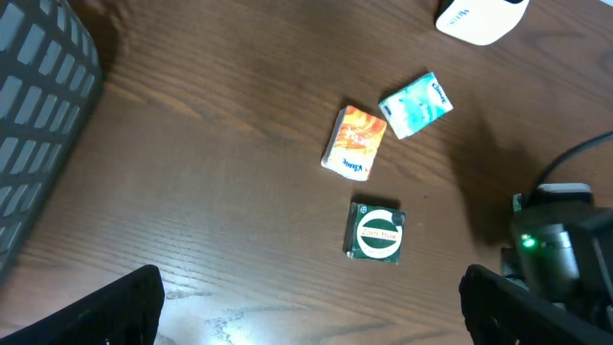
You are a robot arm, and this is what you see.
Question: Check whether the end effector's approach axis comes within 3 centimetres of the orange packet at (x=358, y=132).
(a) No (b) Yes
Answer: a

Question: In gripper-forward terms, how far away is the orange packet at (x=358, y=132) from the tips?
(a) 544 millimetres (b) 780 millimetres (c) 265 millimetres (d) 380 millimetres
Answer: c

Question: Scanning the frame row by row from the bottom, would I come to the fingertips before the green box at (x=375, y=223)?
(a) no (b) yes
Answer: b

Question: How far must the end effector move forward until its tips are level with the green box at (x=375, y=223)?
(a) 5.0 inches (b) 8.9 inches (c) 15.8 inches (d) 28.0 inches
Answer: b

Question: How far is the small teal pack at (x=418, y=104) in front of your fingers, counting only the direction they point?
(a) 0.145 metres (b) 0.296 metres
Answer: b

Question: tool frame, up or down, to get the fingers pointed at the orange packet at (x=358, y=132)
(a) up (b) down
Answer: b

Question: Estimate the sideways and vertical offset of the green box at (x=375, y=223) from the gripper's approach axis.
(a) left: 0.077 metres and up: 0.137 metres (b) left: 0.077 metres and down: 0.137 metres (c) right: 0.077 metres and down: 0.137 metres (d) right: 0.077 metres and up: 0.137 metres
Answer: c

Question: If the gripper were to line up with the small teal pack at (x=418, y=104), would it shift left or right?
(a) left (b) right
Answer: b

